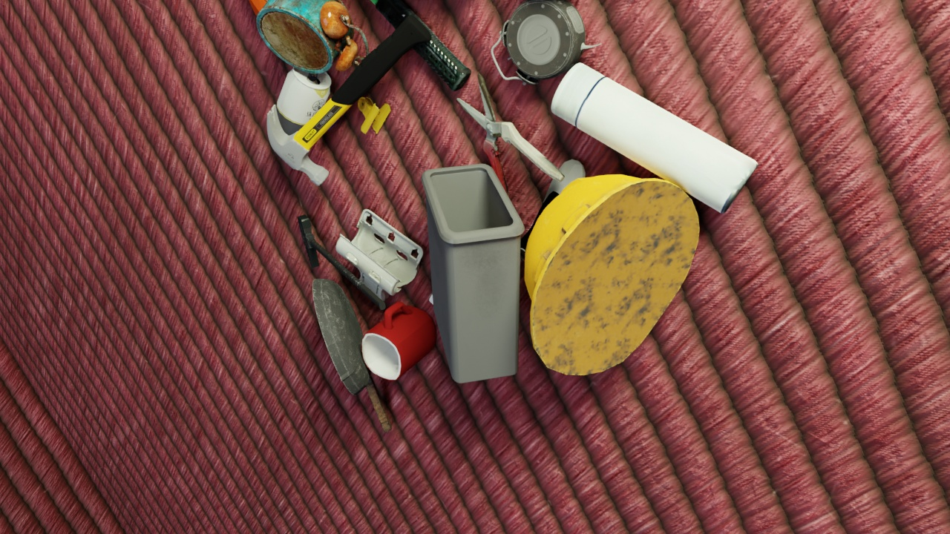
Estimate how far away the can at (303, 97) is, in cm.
102.4
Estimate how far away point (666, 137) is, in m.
0.728
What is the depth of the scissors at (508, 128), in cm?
87.6
